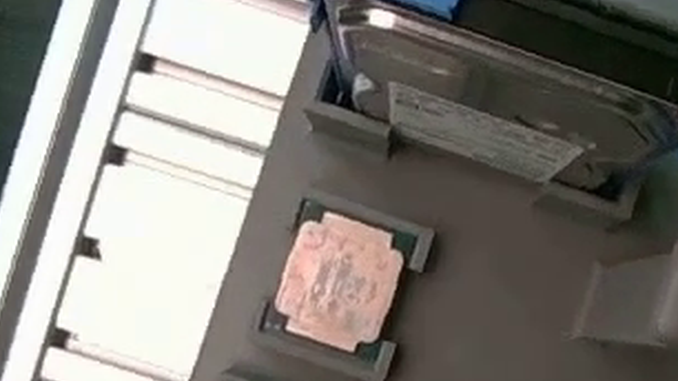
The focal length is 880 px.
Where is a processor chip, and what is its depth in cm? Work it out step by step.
Pixel: (337, 286)
Edge pixels: (320, 341), (360, 221)
Size in the image = √((360 - 320)² + (341 - 221)²) = 126 px
Real size ≈ 4.9 cm
Distance = focal length × real size / size in the image = 880 × 4.9 / 126 = 34.2 cm
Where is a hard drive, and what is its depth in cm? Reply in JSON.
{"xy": [504, 69], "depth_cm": 21.5}
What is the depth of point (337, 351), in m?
0.345
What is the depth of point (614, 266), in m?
0.336
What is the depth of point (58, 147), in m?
0.363
